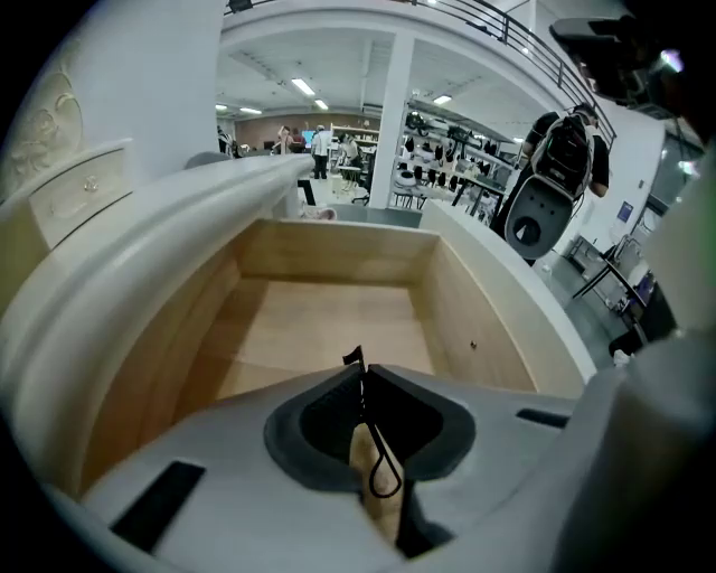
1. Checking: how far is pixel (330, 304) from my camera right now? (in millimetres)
About 205 mm.
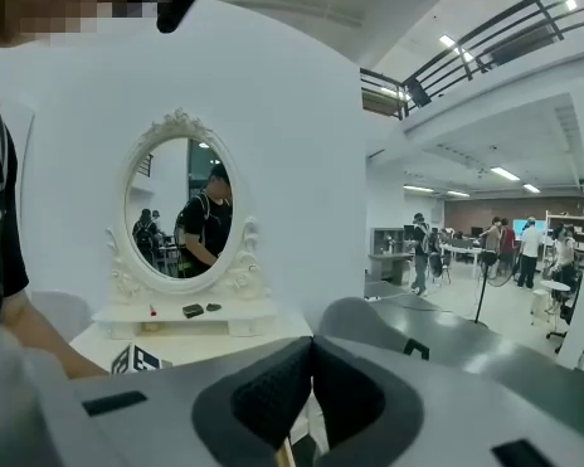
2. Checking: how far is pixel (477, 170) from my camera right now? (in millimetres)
About 3123 mm.
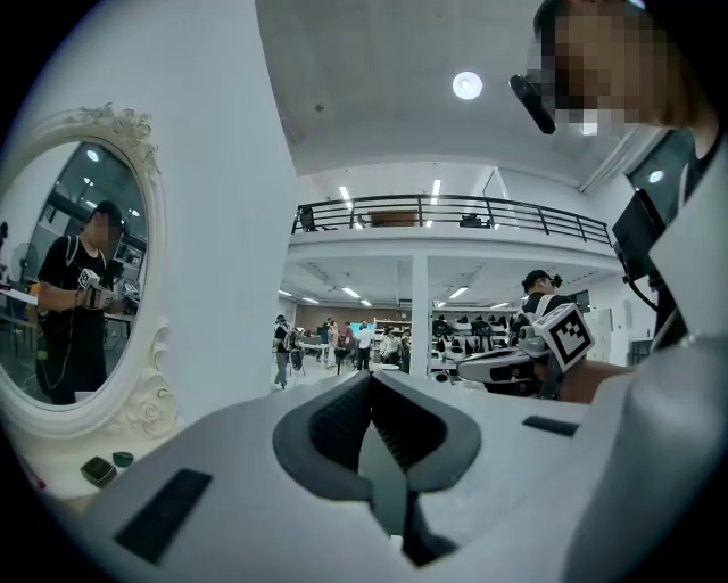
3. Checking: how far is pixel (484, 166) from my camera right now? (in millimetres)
About 3569 mm.
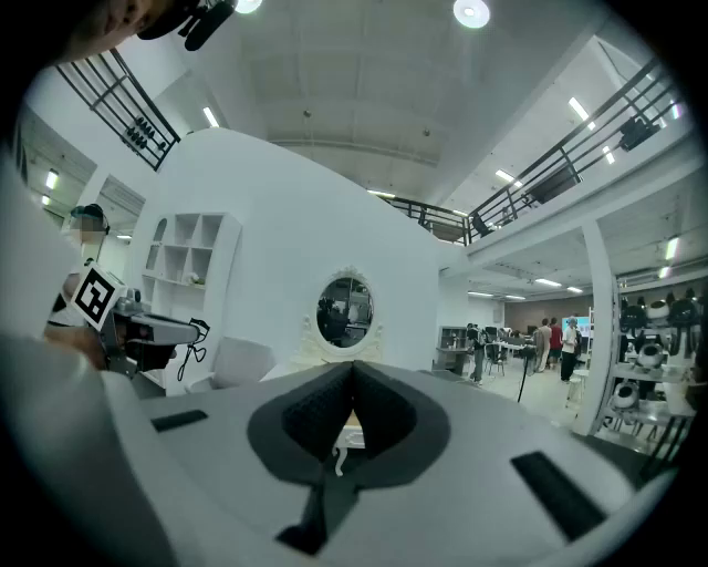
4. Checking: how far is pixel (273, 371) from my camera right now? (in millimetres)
About 1045 mm.
